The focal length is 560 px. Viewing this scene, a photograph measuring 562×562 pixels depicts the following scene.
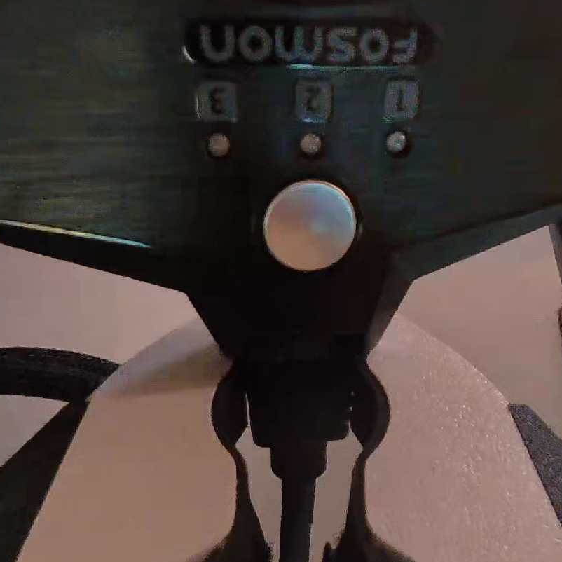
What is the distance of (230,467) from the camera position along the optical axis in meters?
0.080

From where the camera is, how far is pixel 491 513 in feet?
0.234

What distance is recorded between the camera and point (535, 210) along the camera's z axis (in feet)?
0.284

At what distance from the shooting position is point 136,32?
0.077 metres

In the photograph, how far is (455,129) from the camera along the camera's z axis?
83 mm

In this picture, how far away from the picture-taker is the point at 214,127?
8.0 centimetres

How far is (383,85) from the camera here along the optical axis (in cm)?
8.1

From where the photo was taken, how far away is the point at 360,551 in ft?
0.239
